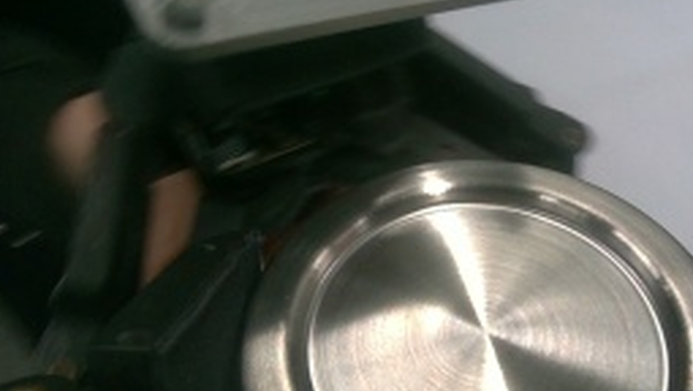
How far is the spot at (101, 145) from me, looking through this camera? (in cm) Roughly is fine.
About 12cm.
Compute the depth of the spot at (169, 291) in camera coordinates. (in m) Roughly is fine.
About 0.08m.
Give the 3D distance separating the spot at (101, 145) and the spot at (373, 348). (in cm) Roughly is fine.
About 8cm.
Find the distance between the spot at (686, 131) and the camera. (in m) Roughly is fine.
About 0.32m.
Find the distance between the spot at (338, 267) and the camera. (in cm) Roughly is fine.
About 8cm.
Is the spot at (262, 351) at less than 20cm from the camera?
Yes.
